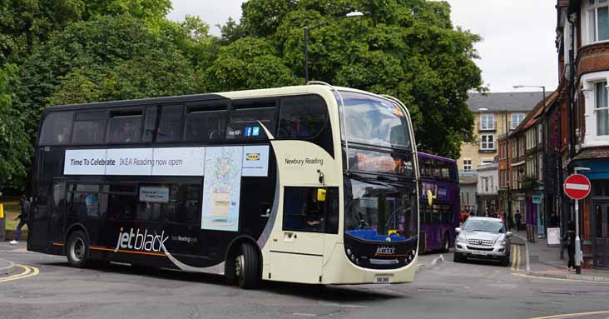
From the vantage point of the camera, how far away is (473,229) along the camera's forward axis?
29531 mm

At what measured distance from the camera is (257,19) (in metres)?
43.9

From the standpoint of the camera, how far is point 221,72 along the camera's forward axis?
41.4m

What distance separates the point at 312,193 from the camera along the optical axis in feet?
50.4

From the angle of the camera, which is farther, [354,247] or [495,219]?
[495,219]

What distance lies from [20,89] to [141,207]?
91.9 feet

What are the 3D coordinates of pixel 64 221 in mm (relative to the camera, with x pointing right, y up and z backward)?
(-6381, -1659, -20812)

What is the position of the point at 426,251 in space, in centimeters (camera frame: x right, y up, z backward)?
(529, -401, -3400)

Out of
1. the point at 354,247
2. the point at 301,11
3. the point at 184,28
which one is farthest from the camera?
the point at 184,28

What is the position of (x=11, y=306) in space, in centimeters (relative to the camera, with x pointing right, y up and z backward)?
(-477, -238, -1273)

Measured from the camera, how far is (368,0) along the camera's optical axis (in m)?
42.6

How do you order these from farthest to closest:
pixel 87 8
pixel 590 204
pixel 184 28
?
pixel 184 28, pixel 87 8, pixel 590 204

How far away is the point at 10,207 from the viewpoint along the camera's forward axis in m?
51.0

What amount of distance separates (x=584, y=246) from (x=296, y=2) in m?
22.6

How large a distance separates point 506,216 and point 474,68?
1392 inches

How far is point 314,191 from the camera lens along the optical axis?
15.3 meters

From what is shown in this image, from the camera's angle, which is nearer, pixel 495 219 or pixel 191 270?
pixel 191 270

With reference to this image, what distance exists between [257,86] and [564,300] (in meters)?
25.7

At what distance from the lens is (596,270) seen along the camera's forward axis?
26.5 m

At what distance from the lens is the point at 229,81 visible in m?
41.3

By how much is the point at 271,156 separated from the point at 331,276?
116 inches

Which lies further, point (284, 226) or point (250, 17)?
point (250, 17)

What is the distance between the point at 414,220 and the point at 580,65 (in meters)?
15.5
